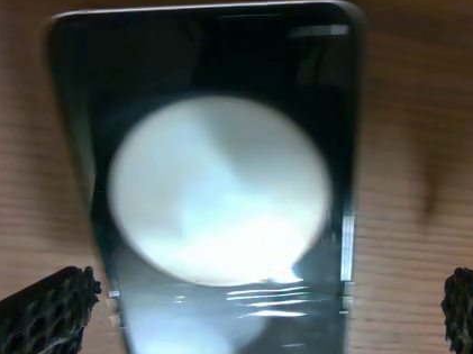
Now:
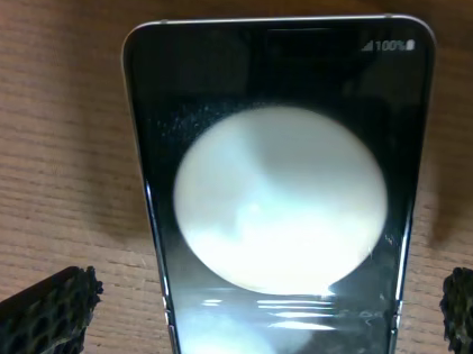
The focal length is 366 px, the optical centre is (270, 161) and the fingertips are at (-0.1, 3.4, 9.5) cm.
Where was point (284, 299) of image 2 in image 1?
[235, 289]
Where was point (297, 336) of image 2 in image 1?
[250, 326]
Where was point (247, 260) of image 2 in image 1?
[194, 254]
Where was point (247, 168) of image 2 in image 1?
[186, 161]
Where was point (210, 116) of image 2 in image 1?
[142, 109]
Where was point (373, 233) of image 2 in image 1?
[318, 218]
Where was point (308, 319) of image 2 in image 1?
[260, 308]
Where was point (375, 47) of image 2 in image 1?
[306, 33]
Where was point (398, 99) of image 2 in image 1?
[333, 85]
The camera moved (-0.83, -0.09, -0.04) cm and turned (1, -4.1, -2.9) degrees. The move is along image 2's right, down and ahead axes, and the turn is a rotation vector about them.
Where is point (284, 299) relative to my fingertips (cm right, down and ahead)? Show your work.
Match in image 1: (235, 289)
Lens distortion: small
Corrected for the turn = (235, 289) rotated by (-1, 4.1, 2.9) degrees = (255, 294)
Disparity in x = 255 − 284 = -29 px
Pixels from centre = 255 − 270 = -15 px
Depth = (focal length × move right − pixels from centre × move ahead) / disparity = (366 × (-0.83) − (-15) × (-0.04)) / (-29) = (-303.78 − 0.6) / (-29) = -304.38 / (-29) = 10.5 cm
Right of the camera = (x − centre x) × depth / focal length = (284 − 270) × 10.5 / 366 = 0.4 cm
Down from the camera = (y − centre y) × depth / focal length = (299 − 161) × 10.5 / 366 = 4.0 cm
From the fingertips = (right, down, depth) − fingertips = (0.4, 4.0, 10.5) − (-0.1, 3.4, 9.5) = (0.5, 0.6, 1.0) cm
Is that point where the fingertips would close? maybe
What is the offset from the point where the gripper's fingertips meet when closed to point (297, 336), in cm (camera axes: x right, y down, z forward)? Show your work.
Match in image 1: (250, 326)
Lens distortion: small
Corrected for the turn = (250, 326) rotated by (-1, 4.1, 2.9) degrees = (268, 333)
Disparity in x = 268 − 297 = -29 px
Pixels from centre = 268 − 270 = -2 px
Depth = (focal length × move right − pixels from centre × move ahead) / disparity = (366 × (-0.83) − (-2) × (-0.04)) / (-29) = (-303.78 − 0.08) / (-29) = -303.86 / (-29) = 10.5 cm
Right of the camera = (x − centre x) × depth / focal length = (297 − 270) × 10.5 / 366 = 0.8 cm
Down from the camera = (y − centre y) × depth / focal length = (336 − 161) × 10.5 / 366 = 5.0 cm
From the fingertips = (right, down, depth) − fingertips = (0.8, 5.0, 10.5) − (-0.1, 3.4, 9.5) = (0.9, 1.6, 1.0) cm
Is that point where the fingertips would close? no
